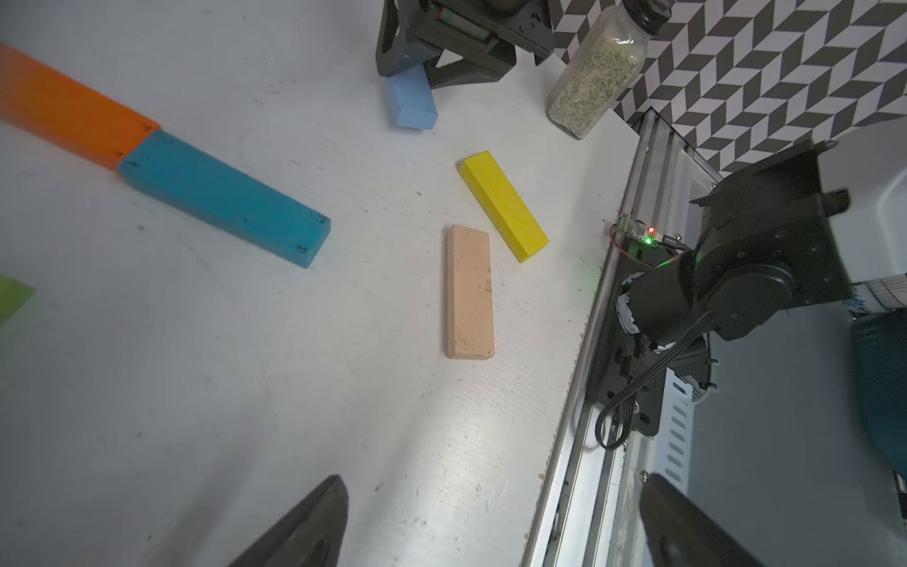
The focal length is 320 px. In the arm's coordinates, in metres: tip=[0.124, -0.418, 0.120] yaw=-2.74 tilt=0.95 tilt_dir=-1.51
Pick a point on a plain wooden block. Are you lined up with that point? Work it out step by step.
Plain wooden block: pixel (470, 325)
Spot straight below the gripper: (406, 465)
Error right in the picture ~ 0.033 m
Error up in the picture ~ 0.078 m
Picture right, in the arm's axes = (cos(yaw), sin(yaw)) = (cos(-2.74), sin(-2.74)) = (-0.920, -0.391)
Picture up, in the arm's axes = (-sin(yaw), cos(yaw)) = (0.391, -0.920)
Move = error right * picture right + error up * picture up = 0.033 * (-0.920, -0.391) + 0.078 * (0.391, -0.920) = (0.000, -0.085) m
Target = tip + move = (0.124, -0.418) + (0.000, -0.085) = (0.124, -0.503) m
Length of the move = sqrt(0.000**2 + (-0.085)**2) = 0.085 m
Lined up (within 0.02 m)? 0.085 >= 0.02, so no
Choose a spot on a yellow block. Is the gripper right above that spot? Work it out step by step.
Yellow block: pixel (502, 203)
Spot straight below the gripper: (406, 465)
Error right in the picture ~ 0.058 m
Error up in the picture ~ 0.177 m
Picture right, in the arm's axes = (cos(yaw), sin(yaw)) = (cos(-2.74), sin(-2.74)) = (-0.920, -0.391)
Picture up, in the arm's axes = (-sin(yaw), cos(yaw)) = (0.391, -0.920)
Move = error right * picture right + error up * picture up = 0.058 * (-0.920, -0.391) + 0.177 * (0.391, -0.920) = (0.016, -0.186) m
Target = tip + move = (0.124, -0.418) + (0.016, -0.186) = (0.140, -0.604) m
Length of the move = sqrt(0.016**2 + (-0.186)**2) = 0.187 m
Lined up (within 0.02 m)? 0.187 >= 0.02, so no
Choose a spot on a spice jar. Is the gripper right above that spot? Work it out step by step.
Spice jar: pixel (609, 57)
Spot straight below the gripper: (406, 465)
Error right in the picture ~ 0.128 m
Error up in the picture ~ 0.297 m
Picture right, in the arm's axes = (cos(yaw), sin(yaw)) = (cos(-2.74), sin(-2.74)) = (-0.920, -0.391)
Picture up, in the arm's axes = (-sin(yaw), cos(yaw)) = (0.391, -0.920)
Move = error right * picture right + error up * picture up = 0.128 * (-0.920, -0.391) + 0.297 * (0.391, -0.920) = (-0.002, -0.323) m
Target = tip + move = (0.124, -0.418) + (-0.002, -0.323) = (0.122, -0.741) m
Length of the move = sqrt((-0.002)**2 + (-0.323)**2) = 0.323 m
Lined up (within 0.02 m)? 0.323 >= 0.02, so no
